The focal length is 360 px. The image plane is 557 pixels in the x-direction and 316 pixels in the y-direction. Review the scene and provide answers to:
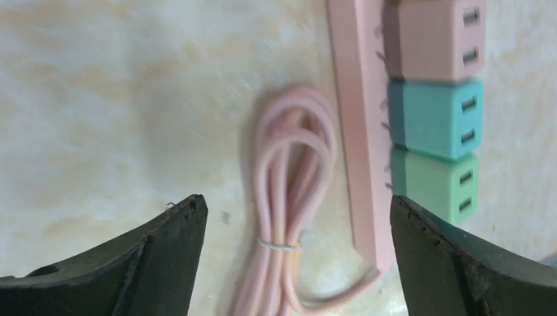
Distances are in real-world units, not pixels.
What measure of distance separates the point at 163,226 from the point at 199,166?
0.089 m

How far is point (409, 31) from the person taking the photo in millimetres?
177

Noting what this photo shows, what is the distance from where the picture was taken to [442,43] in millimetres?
164

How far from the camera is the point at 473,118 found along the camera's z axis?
0.180 metres

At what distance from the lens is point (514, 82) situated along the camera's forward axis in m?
0.321

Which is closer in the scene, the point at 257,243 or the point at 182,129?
the point at 182,129

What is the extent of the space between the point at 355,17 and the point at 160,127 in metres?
0.115

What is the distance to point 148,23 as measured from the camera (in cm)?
16.5

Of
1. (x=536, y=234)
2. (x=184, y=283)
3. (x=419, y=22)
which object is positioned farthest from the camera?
(x=536, y=234)

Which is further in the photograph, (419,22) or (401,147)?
(401,147)

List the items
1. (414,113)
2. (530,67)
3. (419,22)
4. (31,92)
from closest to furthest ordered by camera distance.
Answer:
(31,92), (419,22), (414,113), (530,67)

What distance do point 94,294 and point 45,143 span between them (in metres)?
0.114

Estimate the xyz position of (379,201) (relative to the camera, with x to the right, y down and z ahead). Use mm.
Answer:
(66, 29, 230)

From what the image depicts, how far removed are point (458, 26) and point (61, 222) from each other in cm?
20.4

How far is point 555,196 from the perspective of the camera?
43.6 cm

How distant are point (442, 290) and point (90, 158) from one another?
154 mm

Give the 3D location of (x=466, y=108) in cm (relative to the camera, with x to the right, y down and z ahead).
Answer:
(9.6, -2.5, 17.5)

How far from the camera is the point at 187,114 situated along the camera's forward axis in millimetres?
184

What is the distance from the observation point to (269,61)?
19.8 cm

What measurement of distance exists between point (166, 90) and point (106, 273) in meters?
0.118

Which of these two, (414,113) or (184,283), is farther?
(414,113)

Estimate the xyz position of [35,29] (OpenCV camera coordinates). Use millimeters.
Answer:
(-97, -51, 146)

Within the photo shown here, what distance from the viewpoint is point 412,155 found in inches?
8.13
